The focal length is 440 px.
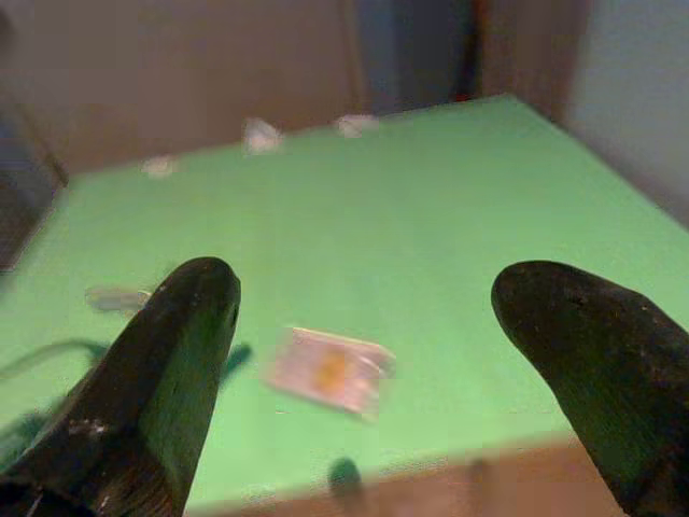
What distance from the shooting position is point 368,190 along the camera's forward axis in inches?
19.97

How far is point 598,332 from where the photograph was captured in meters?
0.07

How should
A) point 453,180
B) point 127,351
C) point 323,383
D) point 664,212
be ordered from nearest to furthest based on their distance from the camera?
1. point 127,351
2. point 323,383
3. point 664,212
4. point 453,180

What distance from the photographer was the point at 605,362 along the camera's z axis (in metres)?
0.07

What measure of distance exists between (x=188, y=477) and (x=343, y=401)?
232 mm

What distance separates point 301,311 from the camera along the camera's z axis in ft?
1.19

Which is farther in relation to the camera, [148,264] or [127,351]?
[148,264]

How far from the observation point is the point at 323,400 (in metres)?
0.30

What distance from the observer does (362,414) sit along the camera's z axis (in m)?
0.29

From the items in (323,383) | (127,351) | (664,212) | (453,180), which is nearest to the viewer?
(127,351)

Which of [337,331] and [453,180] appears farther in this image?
[453,180]

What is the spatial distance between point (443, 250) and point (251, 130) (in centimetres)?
37.6

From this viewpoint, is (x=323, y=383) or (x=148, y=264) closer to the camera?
(x=323, y=383)

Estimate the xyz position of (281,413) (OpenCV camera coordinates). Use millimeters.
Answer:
(-40, 107, 293)

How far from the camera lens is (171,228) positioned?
1.587 ft

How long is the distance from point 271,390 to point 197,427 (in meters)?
0.24

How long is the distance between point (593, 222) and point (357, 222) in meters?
0.23

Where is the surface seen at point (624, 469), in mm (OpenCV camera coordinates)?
(46, 34, 69)

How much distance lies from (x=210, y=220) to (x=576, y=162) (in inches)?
17.26

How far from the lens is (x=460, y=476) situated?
0.27 meters

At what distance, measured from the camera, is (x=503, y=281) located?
0.330ft

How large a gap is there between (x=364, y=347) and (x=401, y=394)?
4.7cm

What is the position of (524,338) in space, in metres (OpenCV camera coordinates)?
(0.041, 0.018, 0.094)
